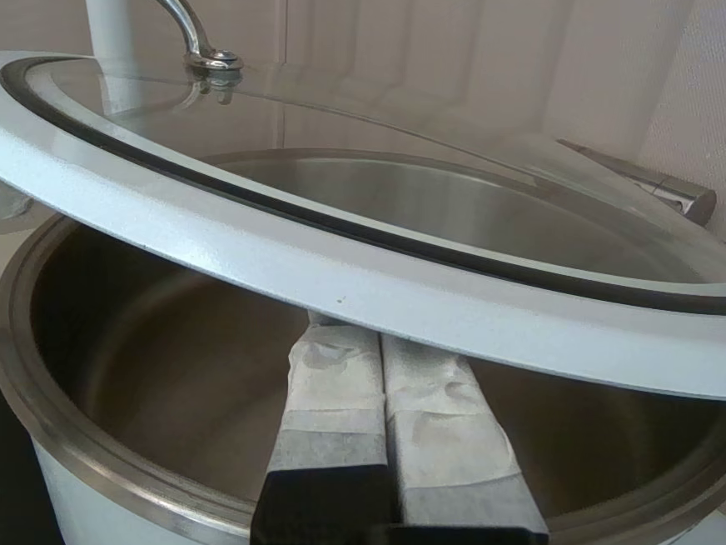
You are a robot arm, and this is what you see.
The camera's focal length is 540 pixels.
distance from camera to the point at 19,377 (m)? 0.164
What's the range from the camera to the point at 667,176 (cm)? 33.9
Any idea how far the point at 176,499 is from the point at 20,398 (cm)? 6.8
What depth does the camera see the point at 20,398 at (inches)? 6.1
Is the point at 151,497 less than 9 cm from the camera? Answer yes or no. no
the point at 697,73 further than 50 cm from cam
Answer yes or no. no
